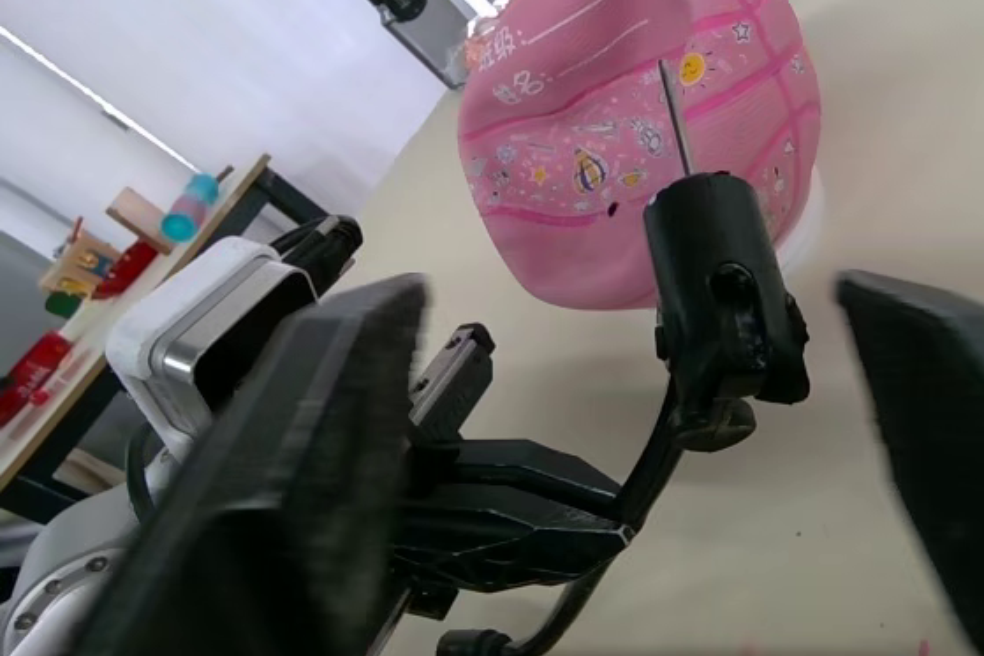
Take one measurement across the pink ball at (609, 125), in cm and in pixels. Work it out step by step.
True size ≈ 16.2 cm
Edge pixels: (473, 191), (800, 35)
Apparent size = sqrt((800 - 473)^2 + (191 - 35)^2) = 362 px
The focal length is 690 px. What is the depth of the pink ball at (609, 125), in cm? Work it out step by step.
Distance = focal length * true size / apparent size = 690 * 16.2 / 362 = 30.9 cm
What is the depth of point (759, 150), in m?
0.252
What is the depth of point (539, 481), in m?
0.158
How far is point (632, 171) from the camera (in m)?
0.302
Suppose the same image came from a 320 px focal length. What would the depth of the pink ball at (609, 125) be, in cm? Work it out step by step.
Distance = focal length * true size / apparent size = 320 * 16.2 / 362 = 14.3 cm
